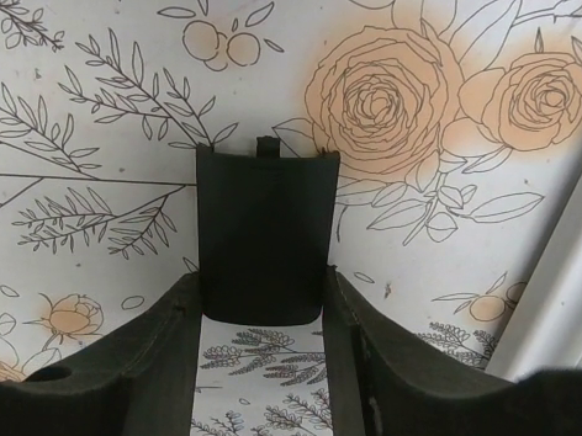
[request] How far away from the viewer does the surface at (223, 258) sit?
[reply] 5.5in
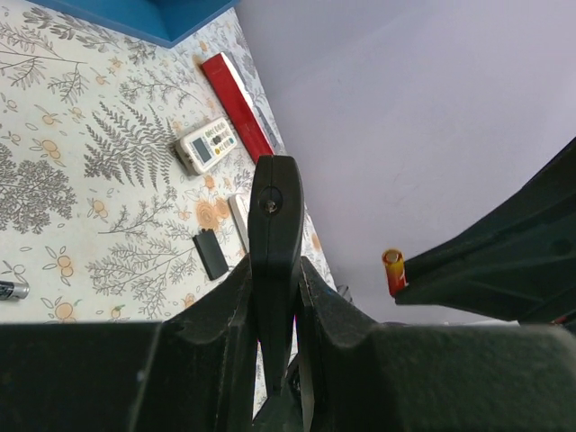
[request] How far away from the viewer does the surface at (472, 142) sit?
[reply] 27.2in
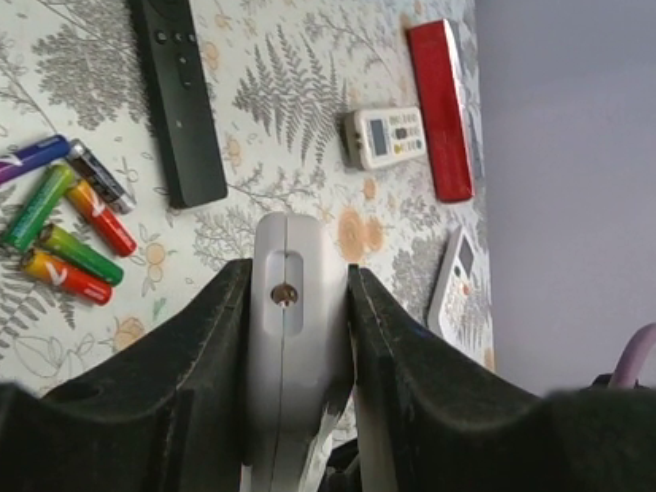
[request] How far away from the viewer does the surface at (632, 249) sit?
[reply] 30.7in
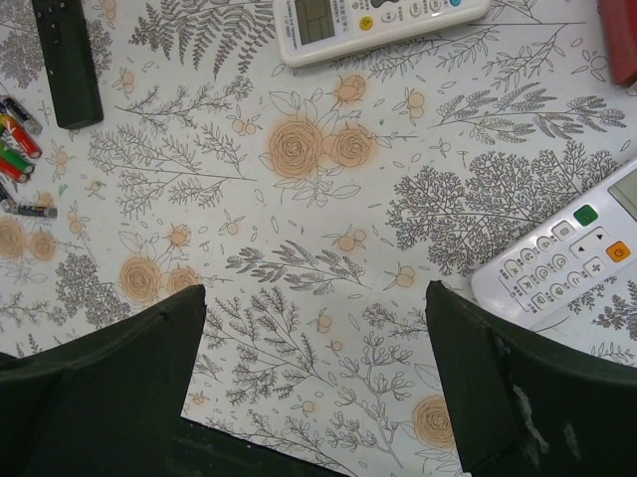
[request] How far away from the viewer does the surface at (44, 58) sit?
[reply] 12.4in
